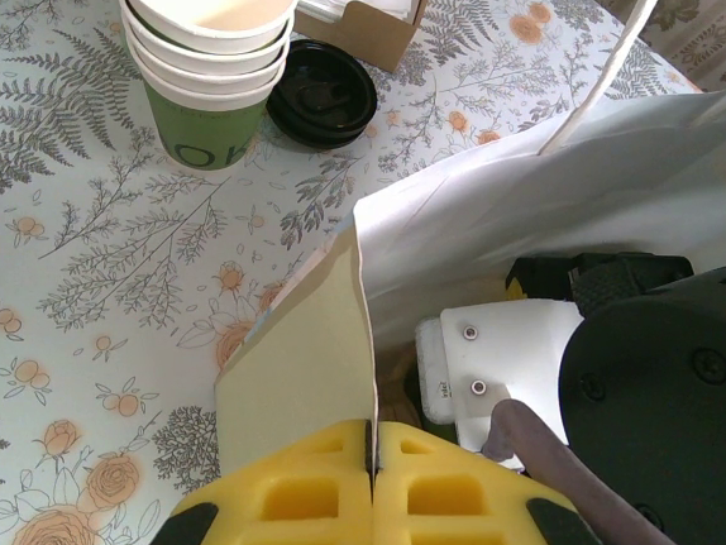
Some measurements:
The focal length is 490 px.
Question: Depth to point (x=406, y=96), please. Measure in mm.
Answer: Close to 457 millimetres.

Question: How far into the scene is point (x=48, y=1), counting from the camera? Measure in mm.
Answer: 377 millimetres or so.

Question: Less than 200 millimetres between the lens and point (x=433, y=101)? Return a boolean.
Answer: False

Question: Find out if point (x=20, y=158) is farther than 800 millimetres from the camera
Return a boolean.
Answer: False

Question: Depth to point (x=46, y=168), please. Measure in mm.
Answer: Estimated at 334 millimetres.

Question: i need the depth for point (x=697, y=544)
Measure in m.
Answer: 0.083 metres, roughly.

